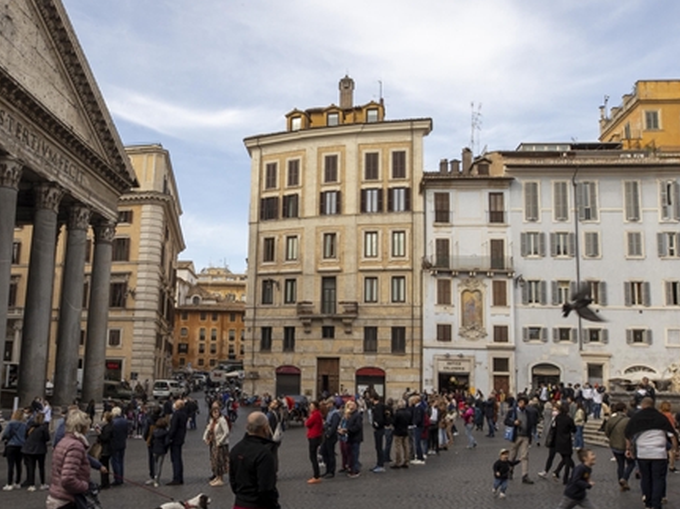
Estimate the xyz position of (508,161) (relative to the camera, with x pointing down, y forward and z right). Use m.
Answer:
(-5.06, 39.71, 9.16)

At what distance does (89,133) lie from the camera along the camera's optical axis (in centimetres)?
2518

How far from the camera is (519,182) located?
130 feet

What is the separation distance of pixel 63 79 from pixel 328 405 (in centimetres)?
1414

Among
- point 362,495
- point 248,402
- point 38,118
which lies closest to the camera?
point 362,495

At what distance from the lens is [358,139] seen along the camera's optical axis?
135 ft

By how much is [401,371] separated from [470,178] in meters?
11.2

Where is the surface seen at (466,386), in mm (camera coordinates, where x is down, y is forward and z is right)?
(6994, 37004, 6520)

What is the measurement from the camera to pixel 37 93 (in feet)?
69.9

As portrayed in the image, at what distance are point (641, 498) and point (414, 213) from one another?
2943 cm

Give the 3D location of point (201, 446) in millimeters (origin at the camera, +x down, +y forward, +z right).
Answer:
(5608, 19735, -4060)

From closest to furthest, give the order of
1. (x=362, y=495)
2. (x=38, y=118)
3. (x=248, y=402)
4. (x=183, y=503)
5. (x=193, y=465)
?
(x=183, y=503)
(x=362, y=495)
(x=193, y=465)
(x=38, y=118)
(x=248, y=402)

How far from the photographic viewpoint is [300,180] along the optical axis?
137 feet

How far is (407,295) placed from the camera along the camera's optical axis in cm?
3869

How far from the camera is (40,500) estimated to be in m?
10.3

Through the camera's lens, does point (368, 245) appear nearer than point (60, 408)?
No

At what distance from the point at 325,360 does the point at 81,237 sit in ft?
58.4

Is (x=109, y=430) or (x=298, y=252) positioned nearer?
(x=109, y=430)

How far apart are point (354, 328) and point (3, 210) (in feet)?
74.5

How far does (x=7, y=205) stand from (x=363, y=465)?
1240 cm

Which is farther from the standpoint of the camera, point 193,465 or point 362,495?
point 193,465

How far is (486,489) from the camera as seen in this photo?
11.9 metres

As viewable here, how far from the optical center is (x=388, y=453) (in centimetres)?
1501
